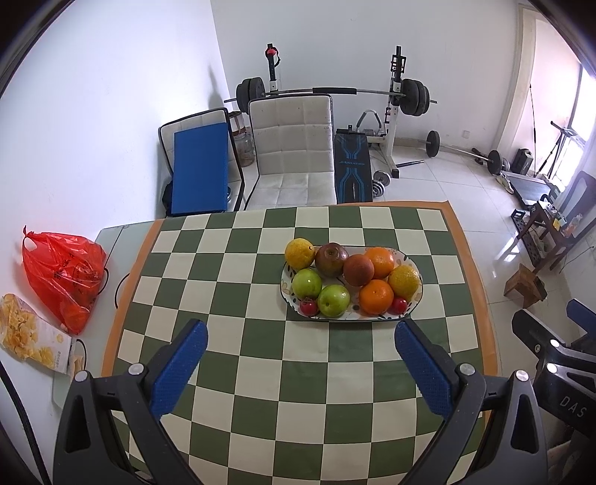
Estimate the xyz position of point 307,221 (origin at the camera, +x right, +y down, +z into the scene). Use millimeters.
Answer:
(20, -79, 543)

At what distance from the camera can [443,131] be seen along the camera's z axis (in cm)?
185.2

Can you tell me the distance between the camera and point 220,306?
434 mm

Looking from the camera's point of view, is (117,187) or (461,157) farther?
(461,157)

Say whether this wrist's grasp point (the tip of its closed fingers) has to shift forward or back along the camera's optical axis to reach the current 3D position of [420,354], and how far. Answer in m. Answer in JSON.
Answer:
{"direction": "back", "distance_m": 0.052}

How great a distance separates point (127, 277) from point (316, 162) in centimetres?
97.7

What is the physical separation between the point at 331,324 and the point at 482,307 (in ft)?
1.127

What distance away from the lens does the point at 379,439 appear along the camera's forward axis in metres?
0.267

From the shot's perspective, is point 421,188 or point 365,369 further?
point 421,188

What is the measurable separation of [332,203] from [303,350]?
2.438ft

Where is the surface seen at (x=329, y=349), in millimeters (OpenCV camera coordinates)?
(51, 166, 371)

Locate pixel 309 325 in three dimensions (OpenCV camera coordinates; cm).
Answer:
(1.8, 12.9, 40.1)

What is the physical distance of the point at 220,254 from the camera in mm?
509

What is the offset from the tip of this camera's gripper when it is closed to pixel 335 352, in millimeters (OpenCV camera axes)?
(63, 136, 237)

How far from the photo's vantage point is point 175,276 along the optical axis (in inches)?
19.03

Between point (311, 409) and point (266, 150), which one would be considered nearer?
point (311, 409)

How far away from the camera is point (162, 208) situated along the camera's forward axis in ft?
3.447

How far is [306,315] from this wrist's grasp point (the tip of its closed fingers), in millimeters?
260

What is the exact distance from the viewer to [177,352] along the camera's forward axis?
77 millimetres

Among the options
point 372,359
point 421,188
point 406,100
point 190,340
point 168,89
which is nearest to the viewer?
point 190,340

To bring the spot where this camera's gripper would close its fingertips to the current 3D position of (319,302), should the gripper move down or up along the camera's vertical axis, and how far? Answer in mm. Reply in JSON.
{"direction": "down", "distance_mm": 44}

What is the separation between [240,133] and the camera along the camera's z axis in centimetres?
174.6

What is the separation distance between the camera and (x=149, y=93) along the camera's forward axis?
0.755m

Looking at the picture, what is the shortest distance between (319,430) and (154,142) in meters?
1.324

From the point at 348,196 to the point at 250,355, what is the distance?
4.266 ft

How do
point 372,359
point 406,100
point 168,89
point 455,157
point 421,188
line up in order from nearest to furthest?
point 372,359 < point 168,89 < point 406,100 < point 421,188 < point 455,157

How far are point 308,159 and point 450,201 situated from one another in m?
1.298
